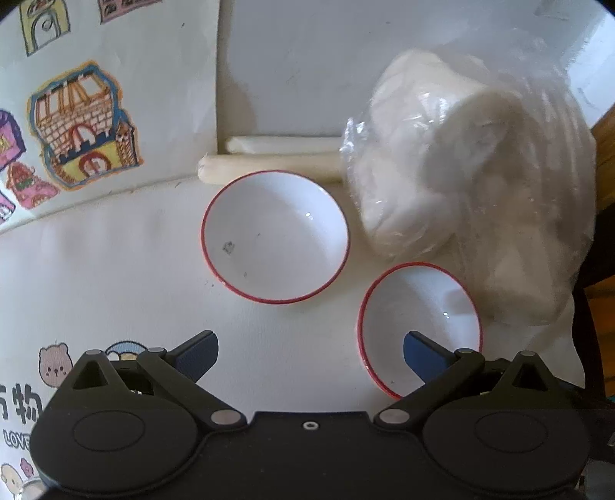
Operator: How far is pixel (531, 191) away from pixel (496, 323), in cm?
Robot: 13.4 cm
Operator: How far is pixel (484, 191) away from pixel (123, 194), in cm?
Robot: 26.6 cm
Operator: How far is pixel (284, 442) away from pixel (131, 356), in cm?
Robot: 15.9 cm
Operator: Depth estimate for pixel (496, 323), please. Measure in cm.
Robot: 21.1 cm
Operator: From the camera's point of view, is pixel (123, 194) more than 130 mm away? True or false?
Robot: true
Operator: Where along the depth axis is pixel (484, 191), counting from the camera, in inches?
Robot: 5.8 in
